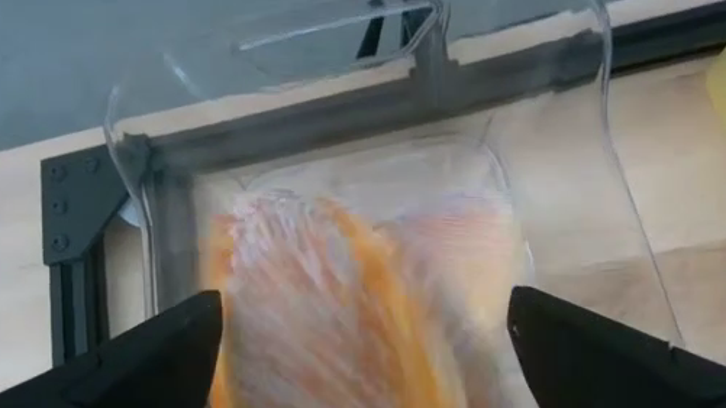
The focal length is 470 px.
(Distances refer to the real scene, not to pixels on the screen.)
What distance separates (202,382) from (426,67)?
203 millimetres

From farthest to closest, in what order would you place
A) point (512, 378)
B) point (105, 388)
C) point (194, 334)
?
point (512, 378), point (194, 334), point (105, 388)

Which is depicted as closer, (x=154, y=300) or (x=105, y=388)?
(x=105, y=388)

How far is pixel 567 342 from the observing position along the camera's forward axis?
8.7 centimetres

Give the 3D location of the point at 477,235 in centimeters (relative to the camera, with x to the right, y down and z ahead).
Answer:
(5.2, 1.5, 21.8)

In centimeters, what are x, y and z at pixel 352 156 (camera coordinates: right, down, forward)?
(-0.6, -2.5, 25.6)

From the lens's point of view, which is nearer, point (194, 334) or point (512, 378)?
point (194, 334)

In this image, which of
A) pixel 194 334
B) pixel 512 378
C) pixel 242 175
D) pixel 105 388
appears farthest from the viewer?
pixel 242 175

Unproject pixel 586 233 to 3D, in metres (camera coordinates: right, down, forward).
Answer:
(0.112, 0.015, 0.242)

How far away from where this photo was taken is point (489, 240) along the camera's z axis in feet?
0.717

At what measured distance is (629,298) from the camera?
23.2 cm

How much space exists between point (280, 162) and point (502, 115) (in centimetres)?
12.4

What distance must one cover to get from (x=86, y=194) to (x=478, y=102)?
0.716 ft

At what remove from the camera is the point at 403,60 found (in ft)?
0.811

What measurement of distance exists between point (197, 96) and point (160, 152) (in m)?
0.040

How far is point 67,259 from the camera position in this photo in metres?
0.235

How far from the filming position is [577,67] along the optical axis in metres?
0.257

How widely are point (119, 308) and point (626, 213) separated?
0.868 feet

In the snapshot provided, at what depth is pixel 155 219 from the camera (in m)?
0.243

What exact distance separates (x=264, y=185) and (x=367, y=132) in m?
0.063

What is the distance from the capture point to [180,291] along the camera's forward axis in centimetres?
23.7

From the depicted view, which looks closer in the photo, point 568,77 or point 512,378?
point 512,378

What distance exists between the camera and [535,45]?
26.4 cm
